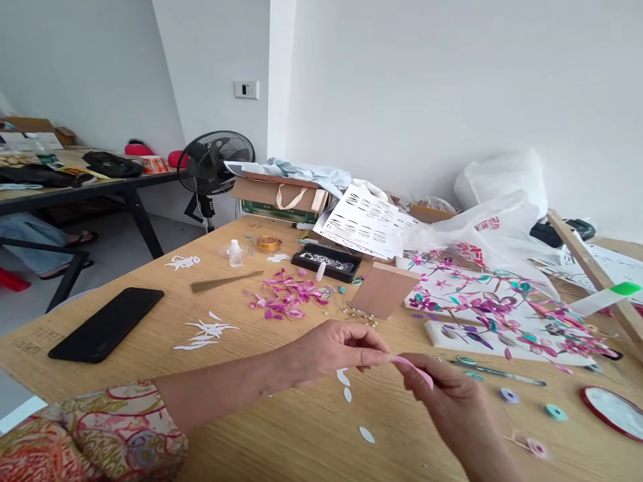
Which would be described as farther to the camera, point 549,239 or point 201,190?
point 201,190

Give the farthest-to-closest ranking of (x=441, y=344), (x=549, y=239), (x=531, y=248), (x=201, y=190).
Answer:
(x=201, y=190), (x=549, y=239), (x=531, y=248), (x=441, y=344)

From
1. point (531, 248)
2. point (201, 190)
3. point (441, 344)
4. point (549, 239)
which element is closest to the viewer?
point (441, 344)

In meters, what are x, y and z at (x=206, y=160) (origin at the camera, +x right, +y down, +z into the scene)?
(-0.504, -0.465, 0.851)

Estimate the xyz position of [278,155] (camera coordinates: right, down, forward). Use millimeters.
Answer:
(-244, -634, 1147)

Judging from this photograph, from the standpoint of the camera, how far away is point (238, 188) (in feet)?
2.18

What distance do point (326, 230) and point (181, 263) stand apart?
0.39m

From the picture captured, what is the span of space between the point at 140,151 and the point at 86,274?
3.954 ft

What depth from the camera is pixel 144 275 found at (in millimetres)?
424

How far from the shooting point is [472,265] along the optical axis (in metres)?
0.63

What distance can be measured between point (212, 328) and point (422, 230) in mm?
669

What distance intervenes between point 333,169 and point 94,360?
0.76 metres

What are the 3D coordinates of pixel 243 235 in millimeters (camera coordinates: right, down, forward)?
(-248, -21, 630)

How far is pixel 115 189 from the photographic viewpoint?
37.67 inches

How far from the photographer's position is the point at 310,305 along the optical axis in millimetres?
426

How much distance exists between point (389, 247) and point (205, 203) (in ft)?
3.40

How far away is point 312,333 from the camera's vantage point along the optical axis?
0.733 ft

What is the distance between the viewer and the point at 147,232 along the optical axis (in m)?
1.16

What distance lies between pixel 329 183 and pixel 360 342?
56.7cm

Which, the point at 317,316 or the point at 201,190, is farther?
the point at 201,190

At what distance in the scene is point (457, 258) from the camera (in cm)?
68.3

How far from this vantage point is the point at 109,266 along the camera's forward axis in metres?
1.27
